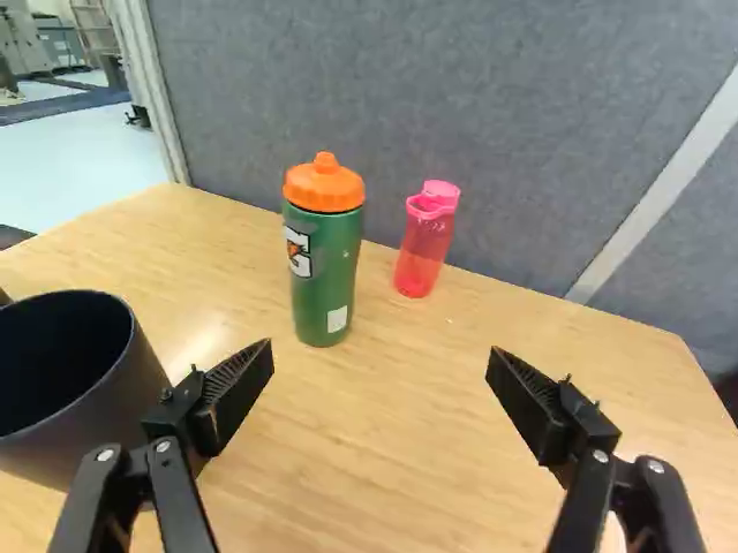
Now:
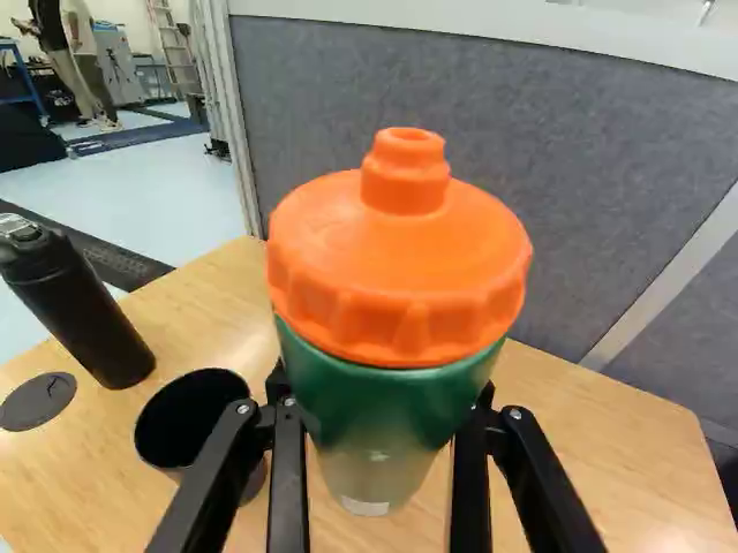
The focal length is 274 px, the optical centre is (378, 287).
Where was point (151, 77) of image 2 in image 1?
[59, 42]
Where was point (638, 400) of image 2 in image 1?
[626, 328]
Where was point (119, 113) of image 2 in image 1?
[21, 83]
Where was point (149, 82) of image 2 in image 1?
[56, 48]
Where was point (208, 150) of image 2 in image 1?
[130, 119]
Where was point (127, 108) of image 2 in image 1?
[31, 78]
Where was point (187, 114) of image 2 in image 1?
[105, 83]
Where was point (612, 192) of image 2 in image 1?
[608, 82]
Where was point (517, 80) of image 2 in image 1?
out of view
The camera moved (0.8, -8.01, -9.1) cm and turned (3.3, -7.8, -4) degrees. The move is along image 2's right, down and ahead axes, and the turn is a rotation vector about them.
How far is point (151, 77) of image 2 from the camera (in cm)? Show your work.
Match in image 1: (59, 42)
Lens distortion: too large to triangulate
Depth ≈ 496.0 cm
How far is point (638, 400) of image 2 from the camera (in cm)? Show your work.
Match in image 1: (626, 328)
Lens distortion: small
With the camera's turn undone = (626, 328) rotated by (-3.3, 7.8, 4) degrees = (703, 374)
Shift in x = 703 - 638 = 65 px
Pixels from centre = 703 - 378 = 325 px
Depth = (focal length × move right - pixels from centre × move ahead) / shift = (274 × 0.8 - 325 × (-9.1)) / 65 = (219.2 - (-2957.5)) / 65 = 3176.7 / 65 = 48.9 cm
